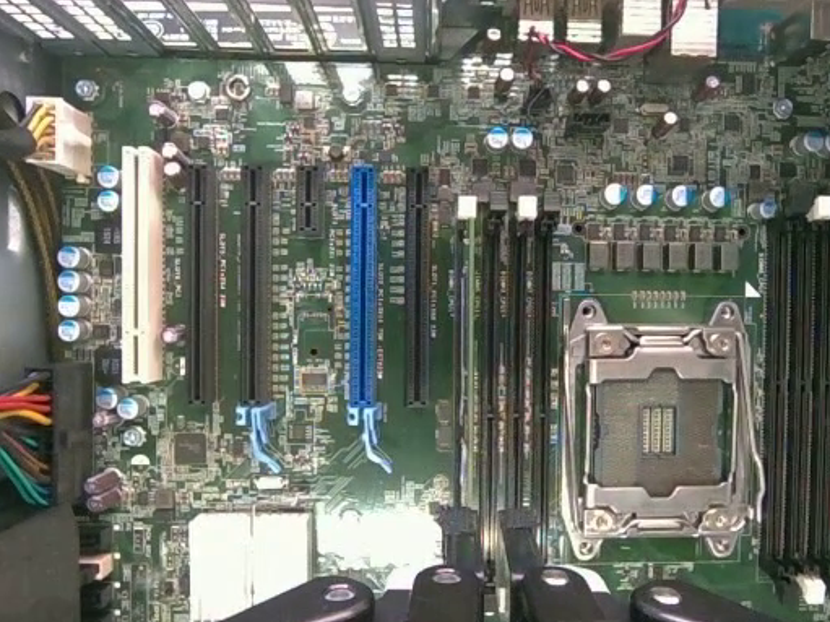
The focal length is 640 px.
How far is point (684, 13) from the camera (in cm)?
22.2
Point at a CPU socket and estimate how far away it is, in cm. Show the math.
Pixel: (661, 460)
Opposite edges: (662, 325), (662, 535)
Apparent size = 535 - 325 = 210 px
Physical size ≈ 8.2 cm
Depth = focal length * physical size / apparent size = 640 * 8.2 / 210 = 25.0 cm
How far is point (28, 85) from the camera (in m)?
0.23
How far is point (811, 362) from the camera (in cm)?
25.6
